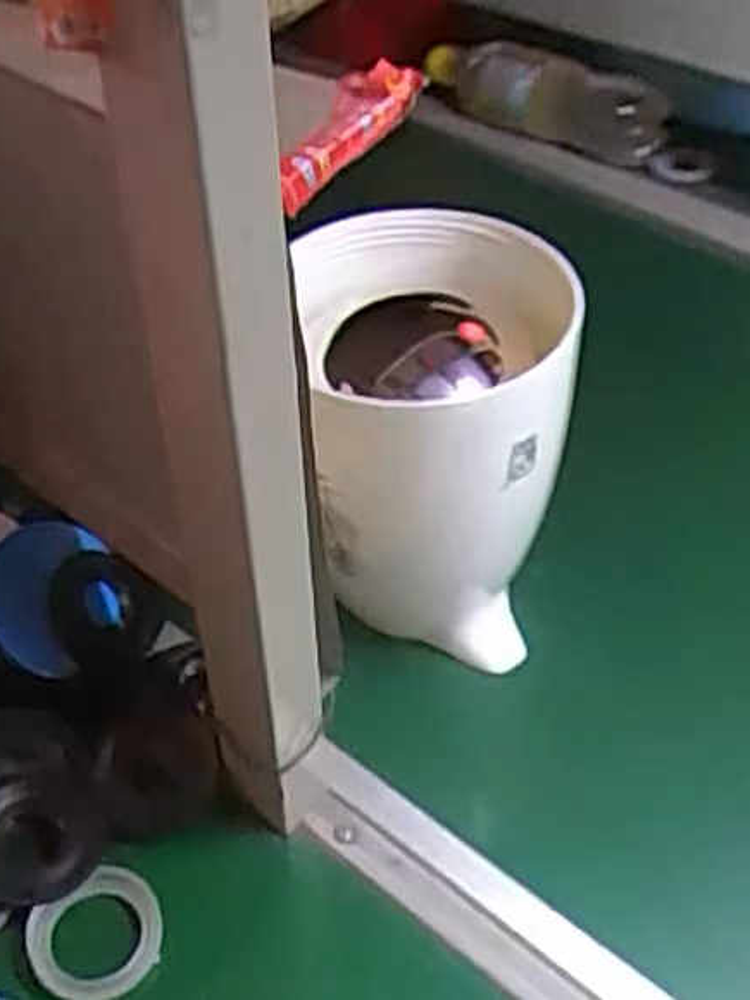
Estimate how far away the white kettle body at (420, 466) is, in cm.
58.2
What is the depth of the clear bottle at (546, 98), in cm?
81.0
